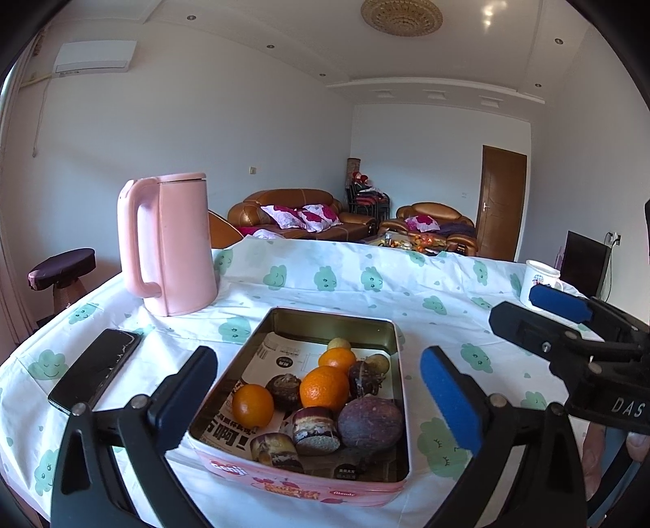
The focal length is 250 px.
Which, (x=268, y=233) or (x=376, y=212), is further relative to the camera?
(x=376, y=212)

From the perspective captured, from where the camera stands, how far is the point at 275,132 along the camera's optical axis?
289.7 cm

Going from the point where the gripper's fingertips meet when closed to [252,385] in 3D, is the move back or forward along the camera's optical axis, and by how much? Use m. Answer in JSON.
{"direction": "forward", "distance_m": 0.057}

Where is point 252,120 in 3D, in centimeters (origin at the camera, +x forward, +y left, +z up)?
(253.8, 80.7, 194.6)

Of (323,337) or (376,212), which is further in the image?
(376,212)

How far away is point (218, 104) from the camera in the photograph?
208.8cm

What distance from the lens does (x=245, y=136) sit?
8.339ft

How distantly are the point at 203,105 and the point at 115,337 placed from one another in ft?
8.915

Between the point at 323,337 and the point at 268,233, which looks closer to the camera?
the point at 323,337

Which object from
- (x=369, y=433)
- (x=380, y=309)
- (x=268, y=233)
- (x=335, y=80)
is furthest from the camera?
(x=335, y=80)

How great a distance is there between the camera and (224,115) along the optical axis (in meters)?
2.201

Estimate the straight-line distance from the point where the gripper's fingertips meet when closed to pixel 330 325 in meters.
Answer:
0.168

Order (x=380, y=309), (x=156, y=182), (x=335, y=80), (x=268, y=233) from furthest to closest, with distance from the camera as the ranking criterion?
(x=335, y=80) → (x=268, y=233) → (x=380, y=309) → (x=156, y=182)

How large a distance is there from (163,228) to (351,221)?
3496 mm

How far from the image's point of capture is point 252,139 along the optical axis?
104.01 inches

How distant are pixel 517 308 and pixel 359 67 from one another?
408.9cm

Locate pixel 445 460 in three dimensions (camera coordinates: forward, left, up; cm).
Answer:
(14.5, -10.7, -15.2)

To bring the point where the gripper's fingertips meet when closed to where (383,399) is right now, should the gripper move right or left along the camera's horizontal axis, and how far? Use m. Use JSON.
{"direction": "right", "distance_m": 0.050}

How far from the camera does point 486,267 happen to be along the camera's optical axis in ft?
1.650

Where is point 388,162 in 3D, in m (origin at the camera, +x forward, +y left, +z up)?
(4.214, -1.344, 2.193)

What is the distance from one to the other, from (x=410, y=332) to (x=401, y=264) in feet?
0.668

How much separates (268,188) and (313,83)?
208.5cm

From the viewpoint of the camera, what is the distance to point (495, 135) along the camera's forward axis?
2.975 metres

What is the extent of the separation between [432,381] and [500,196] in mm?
4711

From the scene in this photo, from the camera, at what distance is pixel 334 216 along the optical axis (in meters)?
3.355

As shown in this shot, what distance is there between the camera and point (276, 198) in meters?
2.913

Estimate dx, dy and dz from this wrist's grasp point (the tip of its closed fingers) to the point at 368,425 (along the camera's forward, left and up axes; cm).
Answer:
(1.6, -3.5, -6.6)
